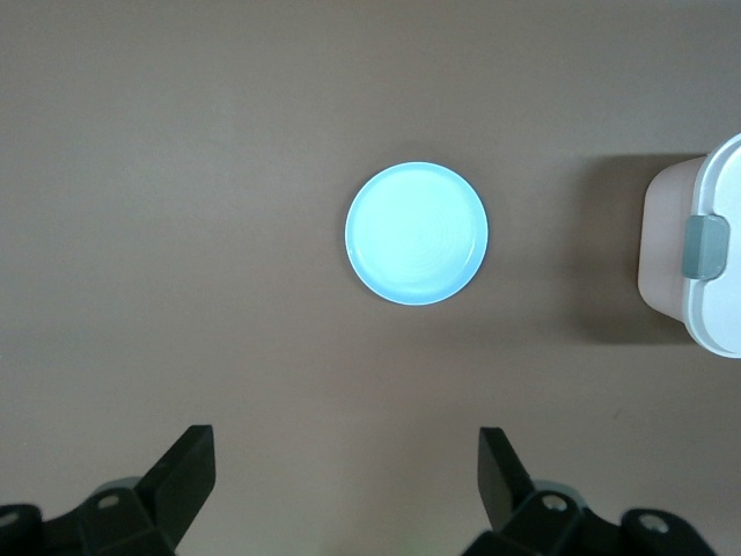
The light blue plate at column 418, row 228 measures 18.5 centimeters across.
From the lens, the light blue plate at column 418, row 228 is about 59.8 centimeters away.
